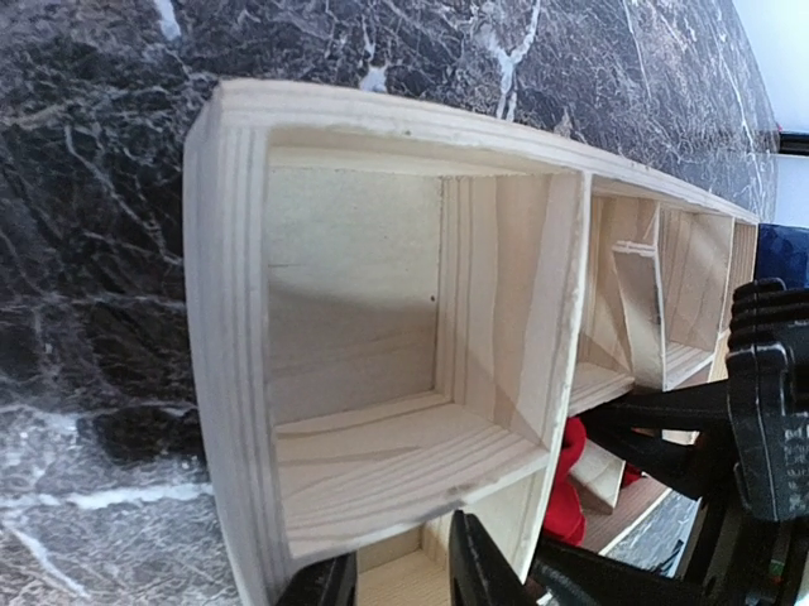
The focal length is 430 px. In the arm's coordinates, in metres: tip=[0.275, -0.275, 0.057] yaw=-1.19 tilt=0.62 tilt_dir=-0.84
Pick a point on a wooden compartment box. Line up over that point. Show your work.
Wooden compartment box: at (400, 268)
Going straight down, the gripper lands at: (317, 445)
Gap right in the image ≈ 0.027 m
Gap up in the image ≈ 0.054 m
Image right, in the arm's axes = (cos(yaw), sin(yaw)) = (cos(-1.19), sin(-1.19)) = (0.372, -0.928)
Image up, in the arm's axes = (-sin(yaw), cos(yaw)) = (0.928, 0.372)
Move = gap right × image right + gap up × image up = 0.027 × (0.372, -0.928) + 0.054 × (0.928, 0.372) = (0.060, -0.005) m
Goal = tip + move = (0.275, -0.275) + (0.060, -0.005) = (0.335, -0.280) m
Distance to move = √(0.060² + (-0.005)²) = 0.060 m
Lined up before the move (within 0.02 m)? 0.060 ≥ 0.02, so no
